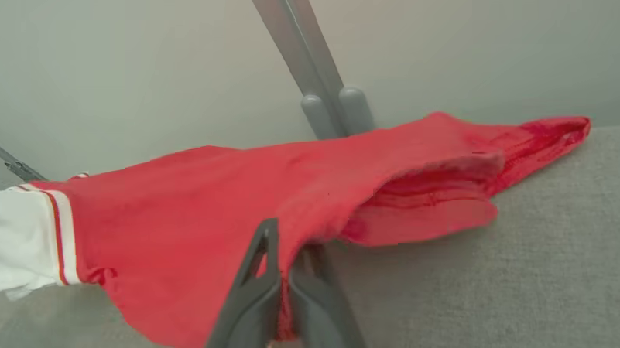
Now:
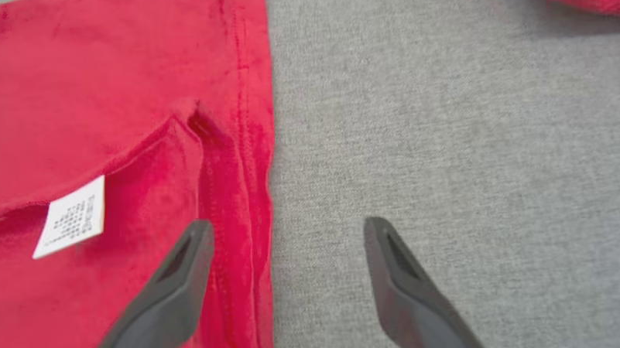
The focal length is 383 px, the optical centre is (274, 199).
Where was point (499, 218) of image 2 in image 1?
out of view
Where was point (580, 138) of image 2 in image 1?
out of view
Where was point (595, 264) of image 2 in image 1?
out of view
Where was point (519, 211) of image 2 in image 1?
out of view
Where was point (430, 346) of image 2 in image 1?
on the gripper
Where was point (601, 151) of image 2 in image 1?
out of view
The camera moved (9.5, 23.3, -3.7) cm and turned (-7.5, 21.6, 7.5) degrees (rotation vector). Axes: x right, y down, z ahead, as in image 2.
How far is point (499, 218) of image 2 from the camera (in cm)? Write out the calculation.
In image 1: out of view, so can't triangulate
Depth ~ 14.5 cm
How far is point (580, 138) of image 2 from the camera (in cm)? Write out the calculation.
In image 1: out of view, so can't triangulate
Depth ~ 15.0 cm
